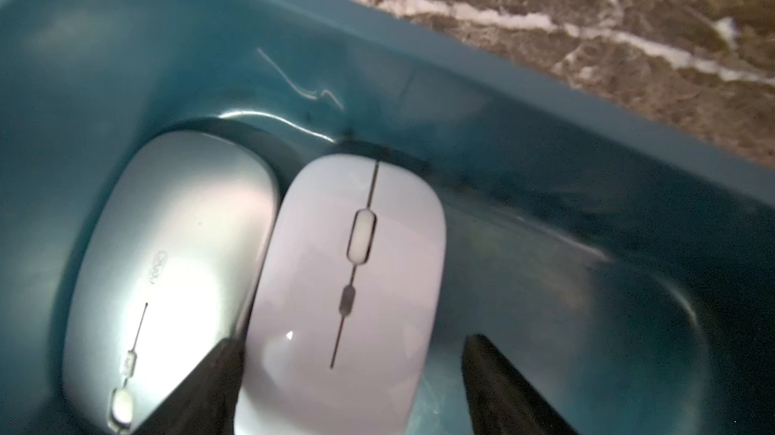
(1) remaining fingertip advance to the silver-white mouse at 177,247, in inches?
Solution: Around 0.6 in to go.
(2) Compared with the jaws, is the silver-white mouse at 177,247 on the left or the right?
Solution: Hmm, left.
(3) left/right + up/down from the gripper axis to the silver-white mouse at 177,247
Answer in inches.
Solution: The gripper should go 2.2 in left and 1.0 in up.
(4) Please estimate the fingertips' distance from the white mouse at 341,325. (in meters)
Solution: About 0.011 m from the white mouse at 341,325.
